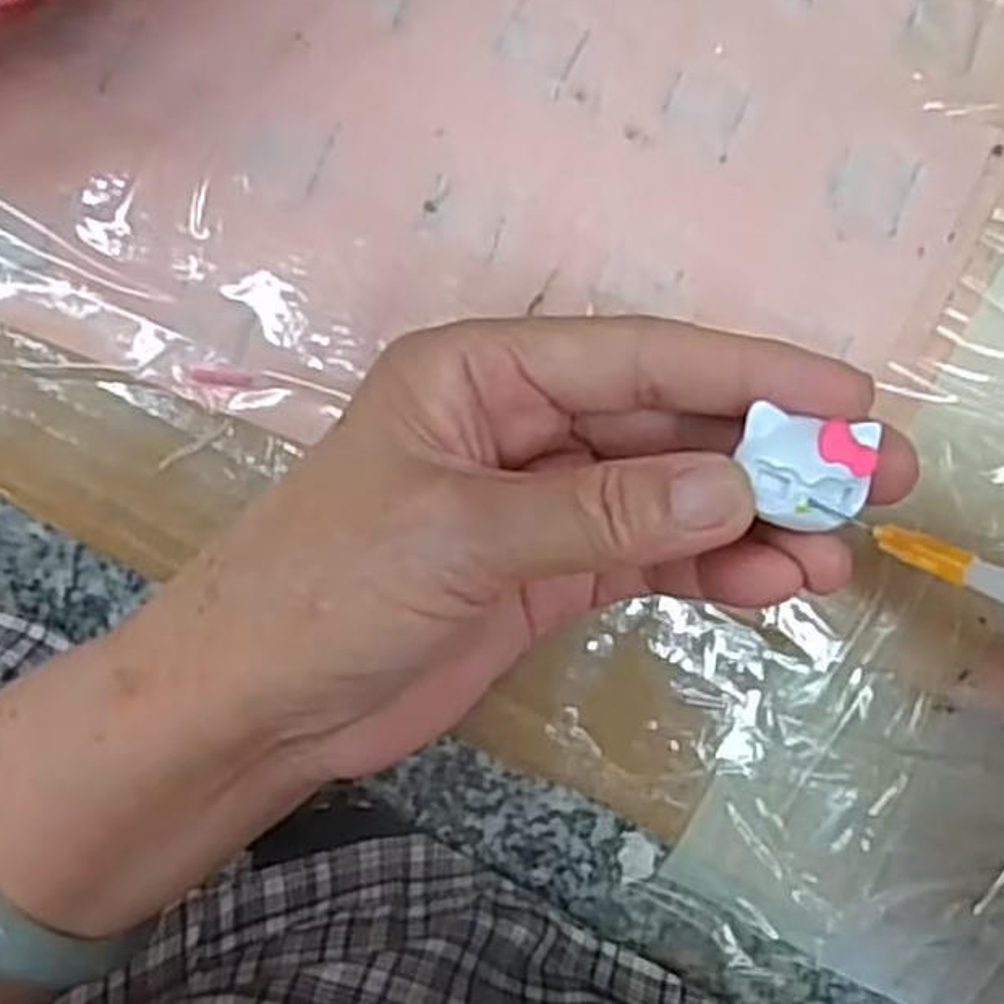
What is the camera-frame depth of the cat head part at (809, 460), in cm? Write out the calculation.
Edge pixels: (735, 459), (871, 483)
Actual size across the view ≈ 2.6 cm
Apparent size = sqrt((871 - 735)^2 + (483 - 459)^2) = 138 px
Focal length ≈ 1140 px
Depth = focal length * actual size / apparent size = 1140 * 2.6 / 138 = 21.5 cm
